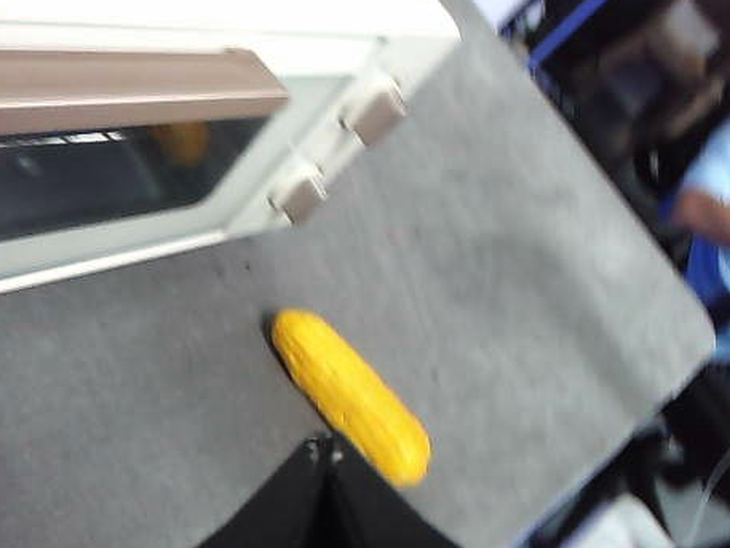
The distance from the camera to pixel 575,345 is 27.0 in.
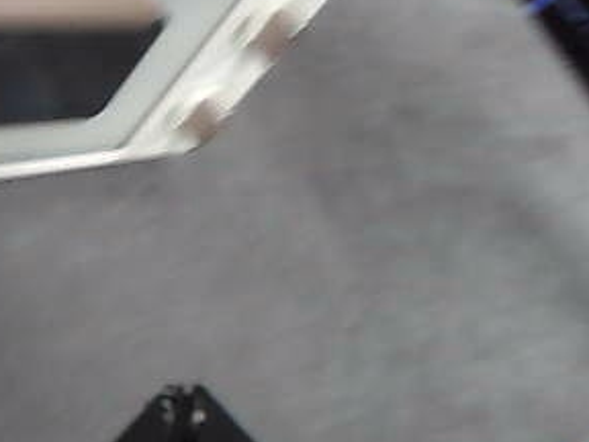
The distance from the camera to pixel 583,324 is 30.9 in.
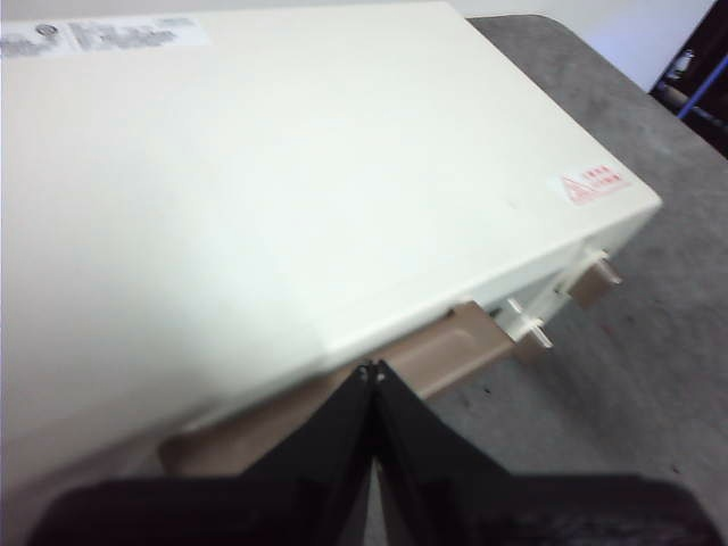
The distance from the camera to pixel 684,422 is 17.9 in.
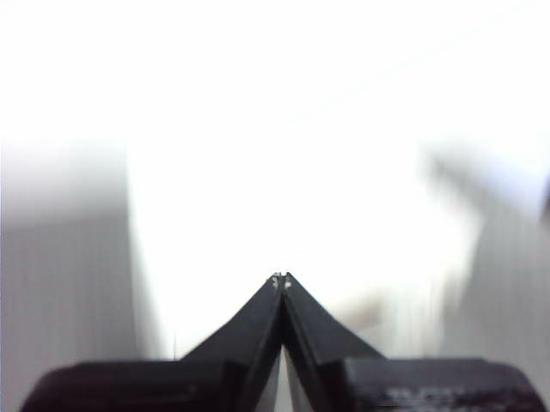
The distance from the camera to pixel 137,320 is 19.8 in.
